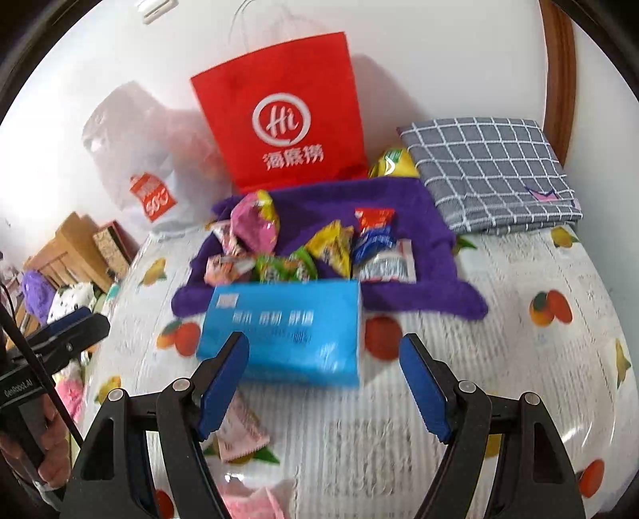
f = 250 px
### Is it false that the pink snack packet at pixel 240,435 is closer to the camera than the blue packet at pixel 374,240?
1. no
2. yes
1.

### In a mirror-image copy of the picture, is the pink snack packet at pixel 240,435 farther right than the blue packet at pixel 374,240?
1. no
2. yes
2.

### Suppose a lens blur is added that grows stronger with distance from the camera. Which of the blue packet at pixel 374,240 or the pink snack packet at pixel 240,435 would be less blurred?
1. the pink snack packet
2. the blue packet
1.

